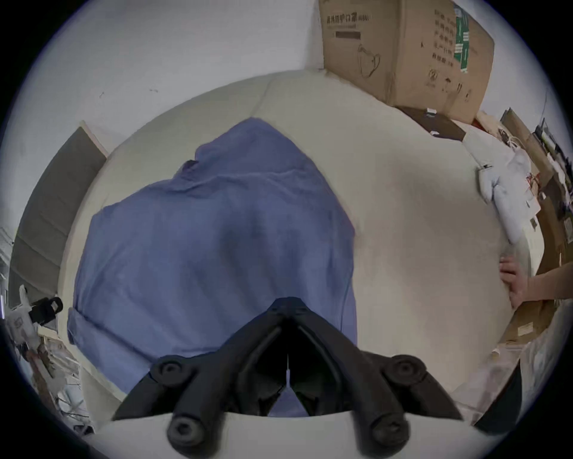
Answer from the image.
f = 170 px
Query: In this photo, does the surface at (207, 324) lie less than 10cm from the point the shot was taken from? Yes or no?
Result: No.
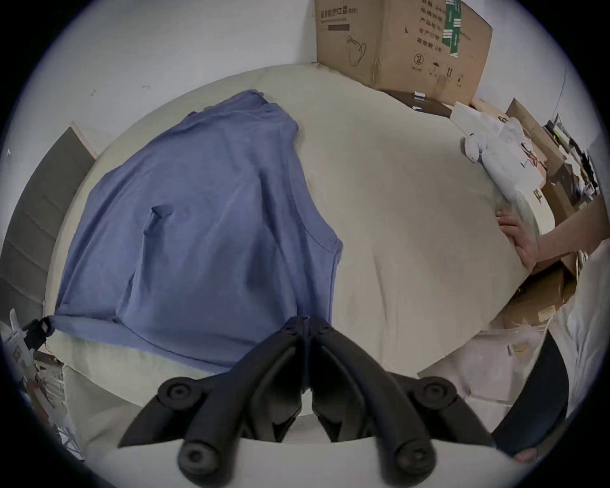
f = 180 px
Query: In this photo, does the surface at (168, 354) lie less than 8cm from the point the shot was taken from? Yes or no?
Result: No.
